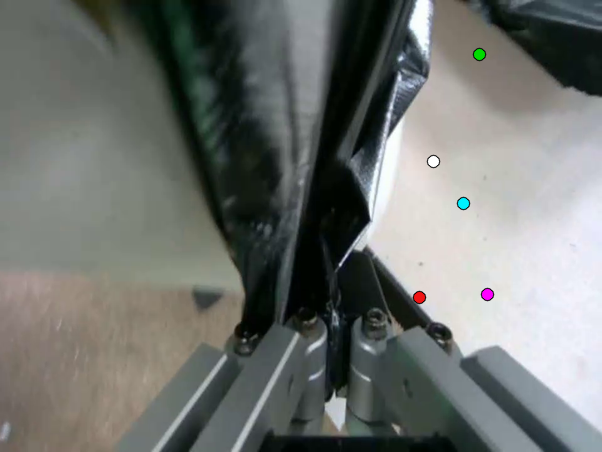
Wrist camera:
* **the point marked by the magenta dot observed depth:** 0.450 metres
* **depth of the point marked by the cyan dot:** 0.426 metres
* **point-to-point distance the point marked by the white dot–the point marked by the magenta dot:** 0.171 metres
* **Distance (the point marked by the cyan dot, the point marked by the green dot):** 0.149 metres
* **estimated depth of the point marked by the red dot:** 0.551 metres
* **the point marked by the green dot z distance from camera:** 0.347 metres
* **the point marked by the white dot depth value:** 0.434 metres
